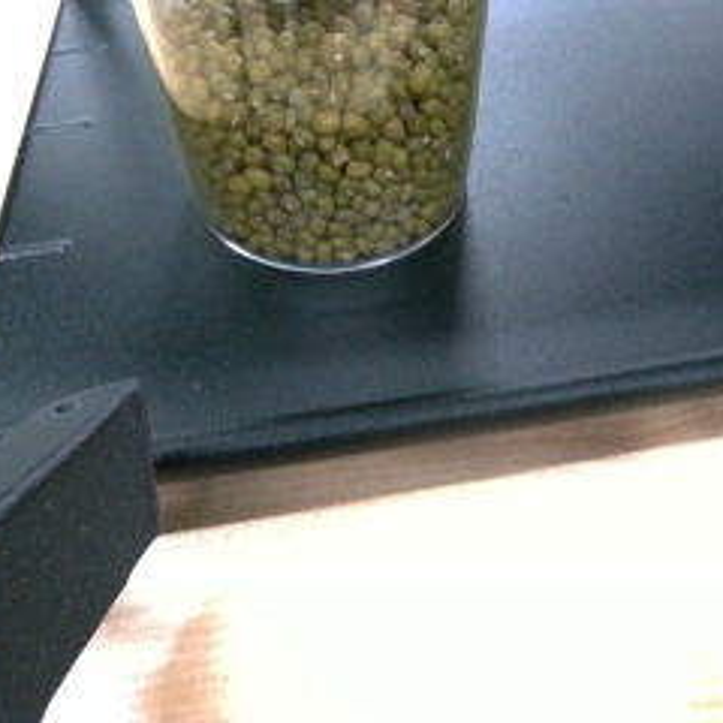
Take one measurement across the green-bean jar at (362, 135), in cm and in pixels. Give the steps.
Real size ≈ 5.8 cm
Opposite edges: (179, 135), (471, 135)
Size in pixels = 471 - 179 = 292 px
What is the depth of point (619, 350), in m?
0.127
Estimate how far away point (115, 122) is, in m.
0.171
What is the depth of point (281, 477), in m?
0.122
